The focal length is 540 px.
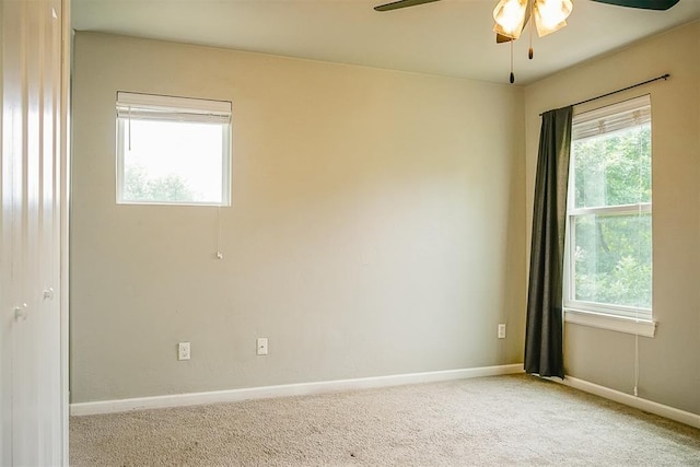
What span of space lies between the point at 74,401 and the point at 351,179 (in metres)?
2.27

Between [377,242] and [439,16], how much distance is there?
1620mm

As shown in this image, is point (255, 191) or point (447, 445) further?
point (255, 191)

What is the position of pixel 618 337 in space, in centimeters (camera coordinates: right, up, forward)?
(179, -69, 361)

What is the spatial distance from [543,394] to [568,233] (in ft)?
3.87

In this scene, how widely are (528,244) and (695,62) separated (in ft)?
5.77

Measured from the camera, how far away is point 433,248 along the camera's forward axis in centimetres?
417

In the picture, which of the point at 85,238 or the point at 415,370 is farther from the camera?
the point at 415,370

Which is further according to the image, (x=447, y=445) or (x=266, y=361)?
(x=266, y=361)

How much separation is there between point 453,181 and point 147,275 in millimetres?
2336

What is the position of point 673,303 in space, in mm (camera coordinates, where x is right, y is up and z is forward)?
(1937, -420, 3254)

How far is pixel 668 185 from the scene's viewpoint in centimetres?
329

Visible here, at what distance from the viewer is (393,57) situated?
3.74 meters

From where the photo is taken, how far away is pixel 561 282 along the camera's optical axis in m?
3.98

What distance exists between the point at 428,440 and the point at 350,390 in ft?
3.39

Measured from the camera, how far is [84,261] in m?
3.29

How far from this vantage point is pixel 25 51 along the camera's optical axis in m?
1.40

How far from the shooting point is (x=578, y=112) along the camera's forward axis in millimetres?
3934

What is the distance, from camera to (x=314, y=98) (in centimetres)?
382

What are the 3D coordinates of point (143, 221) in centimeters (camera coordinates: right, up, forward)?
(-129, 8, 340)

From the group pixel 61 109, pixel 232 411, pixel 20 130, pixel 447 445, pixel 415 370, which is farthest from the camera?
pixel 415 370

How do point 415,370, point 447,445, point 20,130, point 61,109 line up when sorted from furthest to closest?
point 415,370, point 447,445, point 61,109, point 20,130

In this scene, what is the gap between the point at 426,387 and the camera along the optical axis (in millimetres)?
3912
